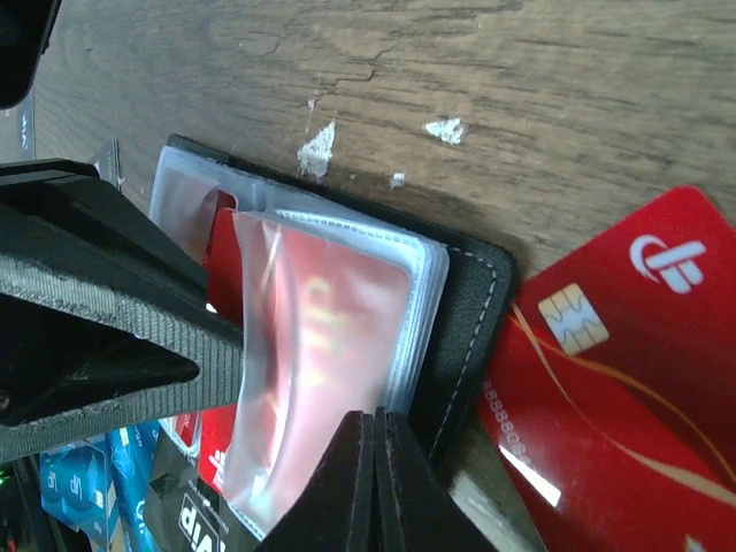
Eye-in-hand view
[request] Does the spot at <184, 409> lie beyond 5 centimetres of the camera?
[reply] yes
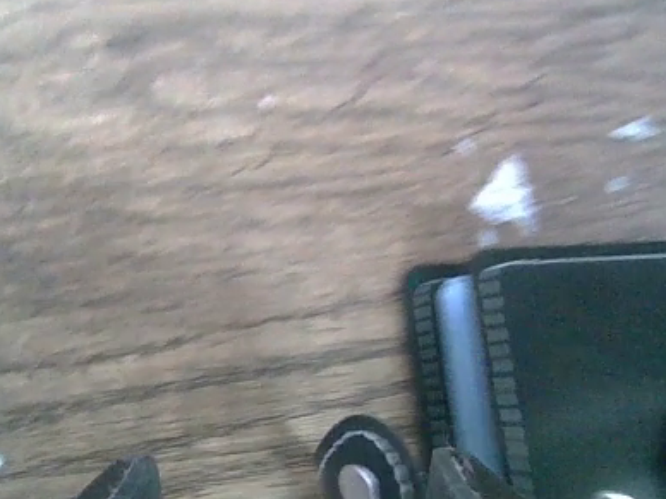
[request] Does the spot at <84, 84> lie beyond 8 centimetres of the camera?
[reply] yes
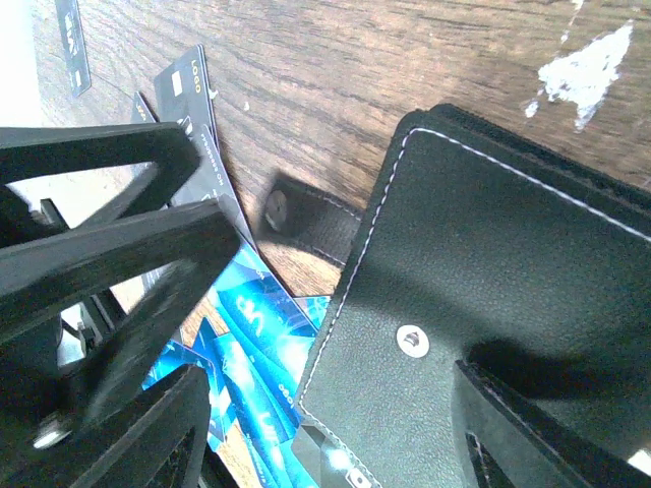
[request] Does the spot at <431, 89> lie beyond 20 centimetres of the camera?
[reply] no
